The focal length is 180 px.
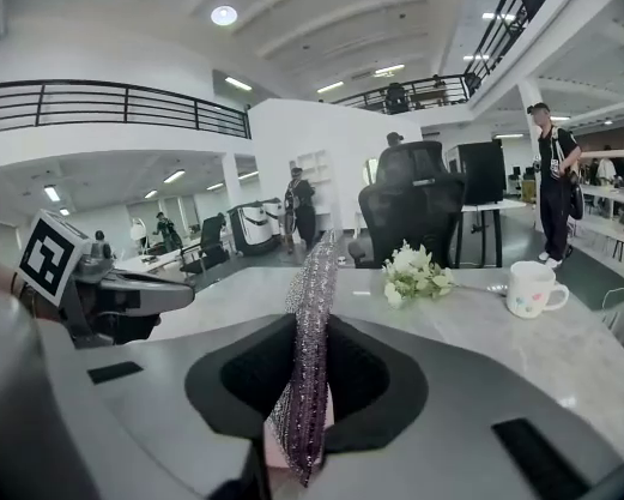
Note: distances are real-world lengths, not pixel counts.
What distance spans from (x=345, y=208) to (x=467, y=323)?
351.7cm

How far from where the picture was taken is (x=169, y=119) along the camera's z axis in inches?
91.84

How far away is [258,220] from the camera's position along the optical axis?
356.2 cm

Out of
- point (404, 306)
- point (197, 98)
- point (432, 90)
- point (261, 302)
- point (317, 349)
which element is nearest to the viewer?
point (317, 349)

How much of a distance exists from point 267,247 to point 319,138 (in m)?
2.53

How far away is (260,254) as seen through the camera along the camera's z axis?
3.66 meters

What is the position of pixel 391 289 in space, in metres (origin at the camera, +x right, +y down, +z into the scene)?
(0.206, 0.106, 0.456)

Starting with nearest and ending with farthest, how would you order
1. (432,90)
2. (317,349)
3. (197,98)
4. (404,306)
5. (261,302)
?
1. (317,349)
2. (404,306)
3. (261,302)
4. (197,98)
5. (432,90)

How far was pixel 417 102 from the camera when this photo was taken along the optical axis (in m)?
3.30

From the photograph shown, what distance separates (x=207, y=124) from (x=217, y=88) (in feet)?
4.60

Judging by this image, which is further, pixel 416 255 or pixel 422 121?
pixel 422 121

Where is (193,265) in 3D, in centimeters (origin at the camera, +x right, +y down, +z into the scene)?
(-153.9, 23.4, 214.4)

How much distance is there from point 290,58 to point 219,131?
318.3cm

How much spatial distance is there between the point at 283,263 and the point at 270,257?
1.657 ft

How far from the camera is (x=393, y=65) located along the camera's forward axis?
3.27 m

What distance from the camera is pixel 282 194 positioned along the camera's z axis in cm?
406.8

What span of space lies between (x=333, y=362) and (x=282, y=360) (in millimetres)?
28

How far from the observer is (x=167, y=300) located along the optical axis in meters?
0.17

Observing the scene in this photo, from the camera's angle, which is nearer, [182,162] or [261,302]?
[261,302]

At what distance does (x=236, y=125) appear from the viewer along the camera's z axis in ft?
12.09

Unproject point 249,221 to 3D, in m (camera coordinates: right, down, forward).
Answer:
(-1.264, -0.567, 3.540)

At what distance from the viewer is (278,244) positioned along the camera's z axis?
154.75 inches
